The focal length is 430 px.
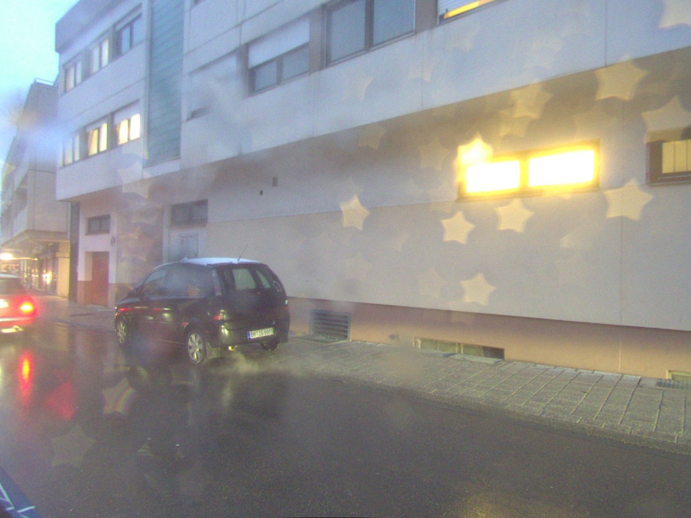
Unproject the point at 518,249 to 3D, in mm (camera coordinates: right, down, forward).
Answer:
(2686, -147, 6778)

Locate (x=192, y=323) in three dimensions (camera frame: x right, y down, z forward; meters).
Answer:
(-2.31, 0.94, 6.44)

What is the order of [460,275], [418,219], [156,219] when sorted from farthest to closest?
1. [156,219]
2. [418,219]
3. [460,275]

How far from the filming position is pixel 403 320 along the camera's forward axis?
26.4 feet

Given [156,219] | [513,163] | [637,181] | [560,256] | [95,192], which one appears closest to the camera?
[637,181]

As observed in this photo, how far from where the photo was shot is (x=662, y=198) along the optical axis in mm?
5693

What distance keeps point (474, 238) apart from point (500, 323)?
4.53 feet

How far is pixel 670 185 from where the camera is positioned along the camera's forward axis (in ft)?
18.4

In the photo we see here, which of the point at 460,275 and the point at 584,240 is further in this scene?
the point at 460,275

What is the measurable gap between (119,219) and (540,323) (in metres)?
14.9

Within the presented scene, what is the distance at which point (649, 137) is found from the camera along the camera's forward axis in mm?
5801

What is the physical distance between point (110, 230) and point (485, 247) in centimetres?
1435

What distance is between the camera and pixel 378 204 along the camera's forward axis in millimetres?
8450

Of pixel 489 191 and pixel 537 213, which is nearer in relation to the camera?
pixel 537 213

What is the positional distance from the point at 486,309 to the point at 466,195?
1870mm

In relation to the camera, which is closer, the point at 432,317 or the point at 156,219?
the point at 432,317

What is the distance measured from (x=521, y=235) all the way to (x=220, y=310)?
15.5 feet

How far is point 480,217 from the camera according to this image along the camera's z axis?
23.5 ft

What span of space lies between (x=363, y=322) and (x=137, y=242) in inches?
454

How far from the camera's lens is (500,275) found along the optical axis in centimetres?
695

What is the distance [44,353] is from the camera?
24.2ft

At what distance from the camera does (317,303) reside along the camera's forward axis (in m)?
9.43

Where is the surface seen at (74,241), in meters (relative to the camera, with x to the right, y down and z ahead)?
(-12.95, -0.83, 20.26)
